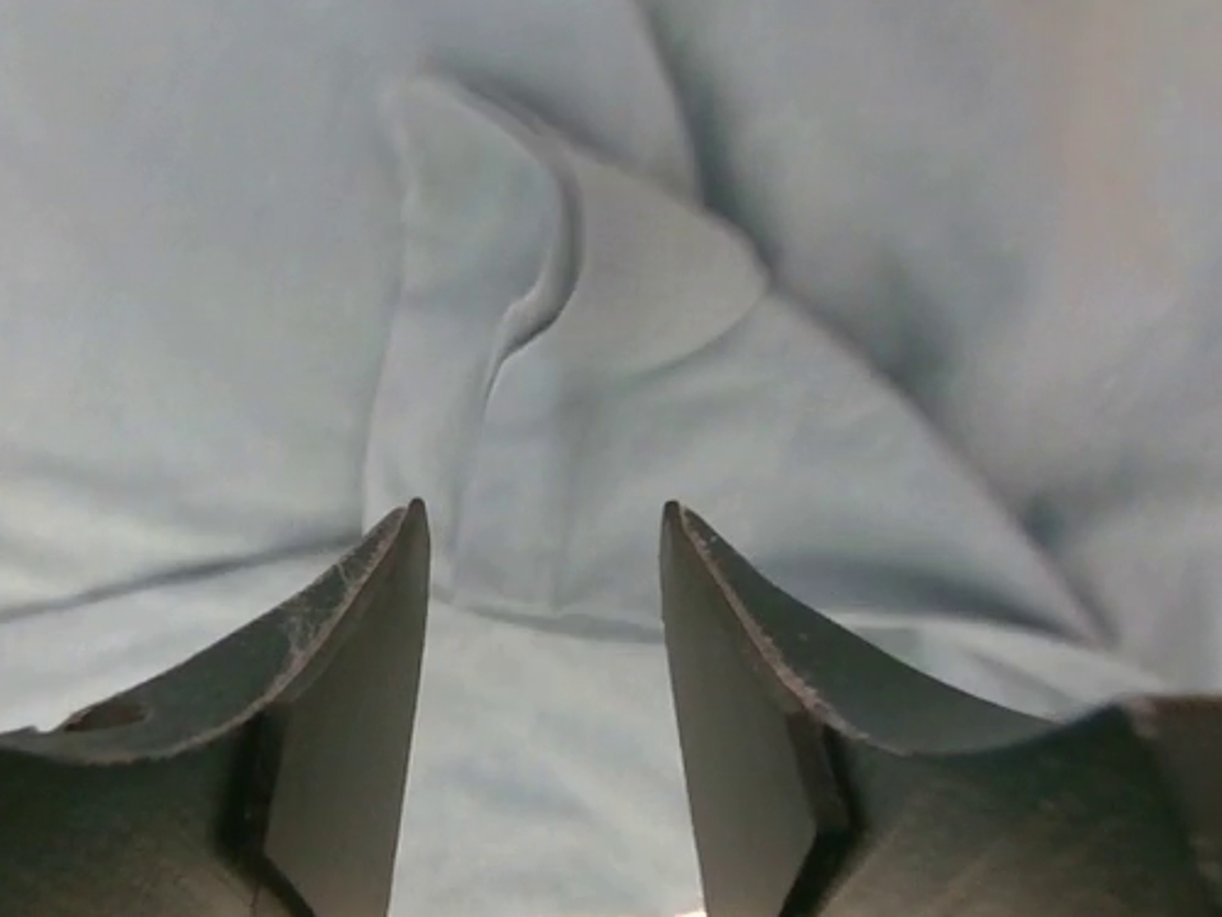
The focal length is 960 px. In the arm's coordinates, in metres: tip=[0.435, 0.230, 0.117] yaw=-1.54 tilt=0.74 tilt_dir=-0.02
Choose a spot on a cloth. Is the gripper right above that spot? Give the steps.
Cloth: at (260, 177)
Where the gripper would land: (526, 431)
Error right in the image ~ -0.065 m
Error up in the image ~ 0.065 m
Image right, in the arm's axes = (cos(yaw), sin(yaw)) = (cos(-1.54), sin(-1.54)) = (0.031, -1.000)
Image up, in the arm's axes = (-sin(yaw), cos(yaw)) = (1.000, 0.031)
Move = error right * image right + error up * image up = -0.065 * (0.031, -1.000) + 0.065 * (1.000, 0.031) = (0.063, 0.067) m
New position = tip + move = (0.435, 0.230) + (0.063, 0.067) = (0.498, 0.297) m
Distance to move = sqrt(0.063**2 + 0.067**2) = 0.092 m
Lined up (within 0.02 m)? 0.092 >= 0.02, so no
